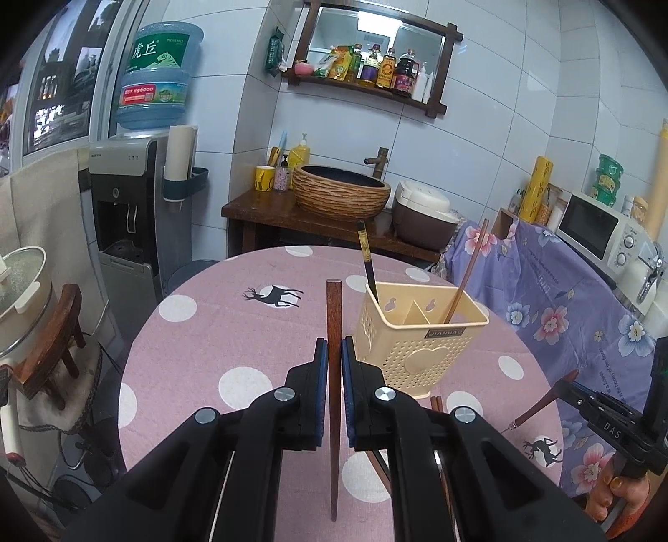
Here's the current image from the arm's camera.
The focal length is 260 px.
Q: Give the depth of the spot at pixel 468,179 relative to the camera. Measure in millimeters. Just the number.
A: 1136
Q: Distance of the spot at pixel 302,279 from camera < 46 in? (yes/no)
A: Yes
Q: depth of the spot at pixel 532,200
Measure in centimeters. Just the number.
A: 94.2
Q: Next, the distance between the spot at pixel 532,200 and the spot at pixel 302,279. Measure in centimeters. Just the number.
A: 118.8
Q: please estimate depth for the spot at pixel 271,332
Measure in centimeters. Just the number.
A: 38.8
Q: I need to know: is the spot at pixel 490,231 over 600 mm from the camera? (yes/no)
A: Yes
